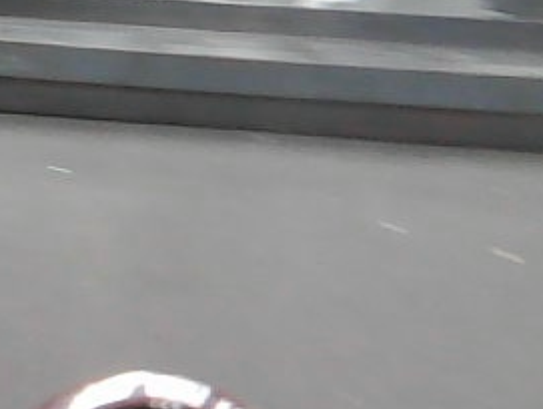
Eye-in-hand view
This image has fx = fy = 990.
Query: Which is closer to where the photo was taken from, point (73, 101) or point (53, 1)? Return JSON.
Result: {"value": "point (73, 101)"}
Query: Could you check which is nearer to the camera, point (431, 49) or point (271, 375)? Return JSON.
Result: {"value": "point (271, 375)"}
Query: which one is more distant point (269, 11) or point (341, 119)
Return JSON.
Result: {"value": "point (269, 11)"}
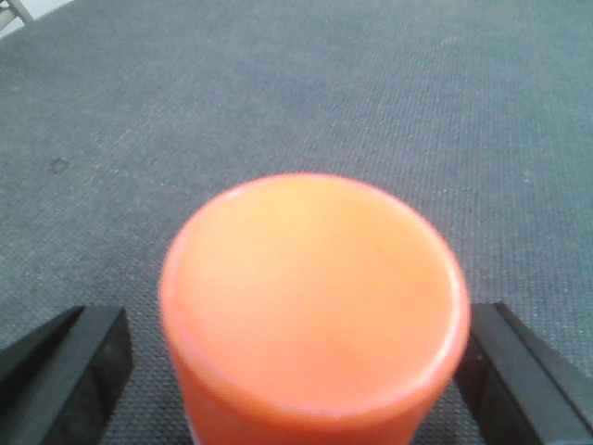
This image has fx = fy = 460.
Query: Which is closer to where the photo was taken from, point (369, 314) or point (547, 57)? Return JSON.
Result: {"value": "point (369, 314)"}
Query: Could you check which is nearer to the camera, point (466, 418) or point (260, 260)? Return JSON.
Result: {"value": "point (260, 260)"}
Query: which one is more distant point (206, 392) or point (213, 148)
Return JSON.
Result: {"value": "point (213, 148)"}
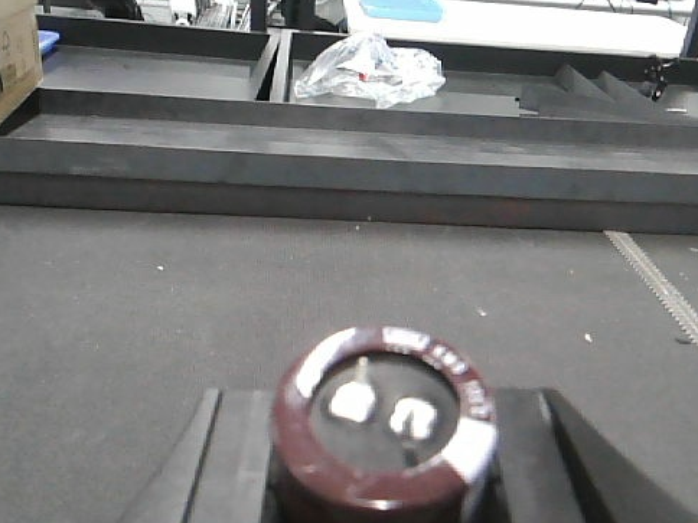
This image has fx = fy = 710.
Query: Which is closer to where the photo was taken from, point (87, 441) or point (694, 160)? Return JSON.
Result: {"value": "point (87, 441)"}
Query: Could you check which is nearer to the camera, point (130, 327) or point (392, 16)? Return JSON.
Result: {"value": "point (130, 327)"}
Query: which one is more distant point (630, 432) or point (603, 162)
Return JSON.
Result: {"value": "point (603, 162)"}
